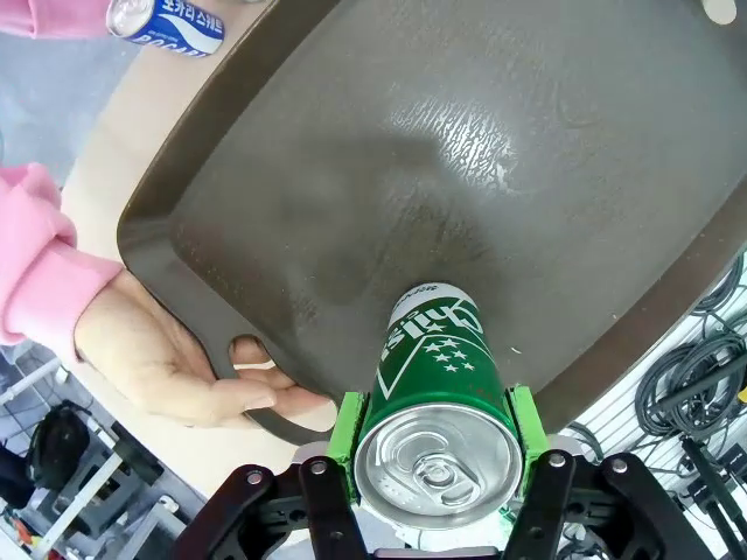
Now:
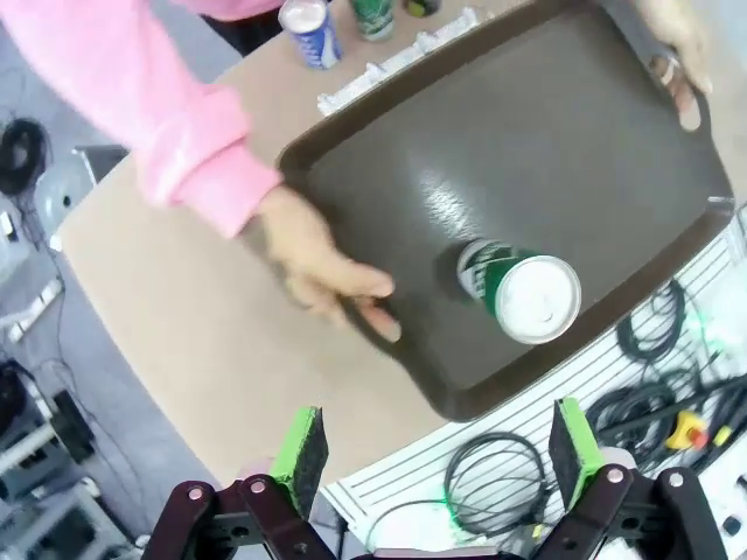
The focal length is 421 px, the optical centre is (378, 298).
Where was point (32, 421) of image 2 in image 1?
[99, 454]
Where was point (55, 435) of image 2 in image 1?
[123, 462]
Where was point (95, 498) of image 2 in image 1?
[174, 513]
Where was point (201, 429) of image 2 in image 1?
[206, 474]
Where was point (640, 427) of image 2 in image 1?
[707, 386]
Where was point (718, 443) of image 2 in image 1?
out of view
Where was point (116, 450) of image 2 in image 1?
hidden
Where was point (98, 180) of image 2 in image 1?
hidden
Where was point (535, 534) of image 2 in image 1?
hidden
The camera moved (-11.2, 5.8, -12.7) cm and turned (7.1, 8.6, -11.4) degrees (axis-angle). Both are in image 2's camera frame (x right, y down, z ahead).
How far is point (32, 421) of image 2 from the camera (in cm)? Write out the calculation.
Match in image 1: (99, 454)
Lens distortion: too large to triangulate
Depth ≈ 159.5 cm
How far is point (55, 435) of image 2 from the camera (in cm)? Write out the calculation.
Match in image 1: (123, 462)
Lens distortion: too large to triangulate
Depth ≈ 159.5 cm
